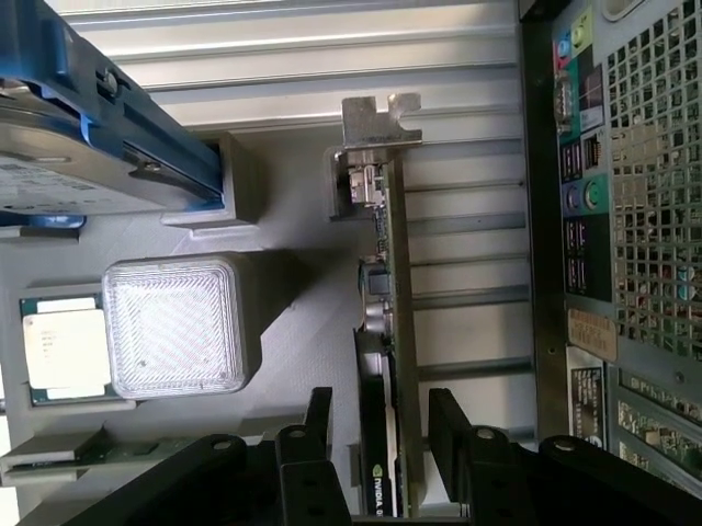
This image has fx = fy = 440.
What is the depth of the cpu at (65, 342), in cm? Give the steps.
Real span: about 5.1 cm
Edge pixels: (60, 297), (73, 400)
Span in the image = sqrt((73 - 60)^2 + (400 - 297)^2) = 104 px
Distance from the camera = focal length * real span / span in the image = 440 * 5.1 / 104 = 21.6 cm
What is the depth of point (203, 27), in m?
0.223
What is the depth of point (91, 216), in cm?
21.9
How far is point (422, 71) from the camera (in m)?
0.225
